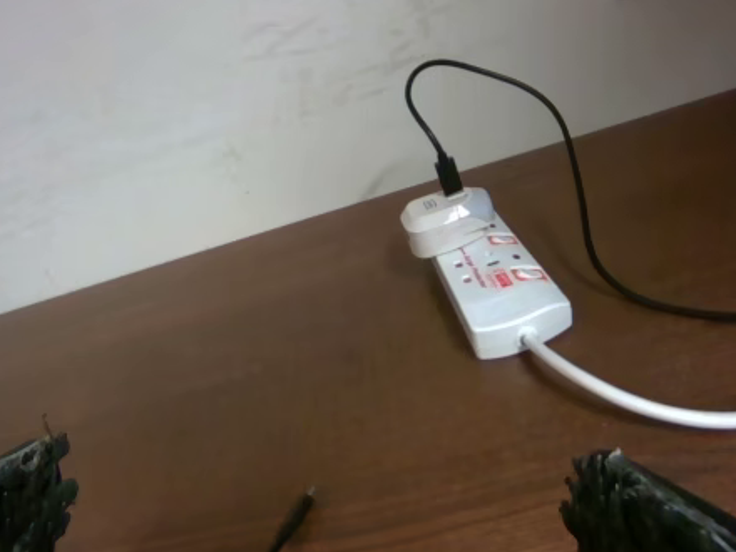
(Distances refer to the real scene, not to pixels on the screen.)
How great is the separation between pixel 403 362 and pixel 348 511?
0.385 feet

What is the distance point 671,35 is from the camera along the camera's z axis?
588 millimetres

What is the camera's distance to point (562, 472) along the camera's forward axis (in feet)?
0.917

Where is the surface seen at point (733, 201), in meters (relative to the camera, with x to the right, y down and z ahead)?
(0.282, -0.058, 0.441)

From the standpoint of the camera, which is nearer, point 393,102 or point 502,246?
point 502,246

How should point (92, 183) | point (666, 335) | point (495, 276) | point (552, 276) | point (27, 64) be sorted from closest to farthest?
point (666, 335)
point (495, 276)
point (552, 276)
point (27, 64)
point (92, 183)

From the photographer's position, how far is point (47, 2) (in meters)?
0.496

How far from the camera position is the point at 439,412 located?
0.334 meters

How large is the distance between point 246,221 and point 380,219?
0.164 meters

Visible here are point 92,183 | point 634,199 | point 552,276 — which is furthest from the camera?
point 92,183

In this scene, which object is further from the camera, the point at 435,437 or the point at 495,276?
the point at 495,276

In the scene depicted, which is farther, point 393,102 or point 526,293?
point 393,102

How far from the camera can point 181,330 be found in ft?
1.633

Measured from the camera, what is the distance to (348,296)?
47.0 cm

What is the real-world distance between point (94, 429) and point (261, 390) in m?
0.139

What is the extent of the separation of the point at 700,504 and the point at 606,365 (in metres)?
0.277

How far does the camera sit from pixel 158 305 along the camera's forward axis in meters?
0.554

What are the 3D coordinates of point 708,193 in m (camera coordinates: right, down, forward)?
(0.276, -0.068, 0.463)

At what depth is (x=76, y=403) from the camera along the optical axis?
0.441m

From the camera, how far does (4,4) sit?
0.492 metres

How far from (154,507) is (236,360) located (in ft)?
0.440

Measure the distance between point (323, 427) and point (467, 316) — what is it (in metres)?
0.118

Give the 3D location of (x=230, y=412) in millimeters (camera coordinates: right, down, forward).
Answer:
(-99, 97, 382)
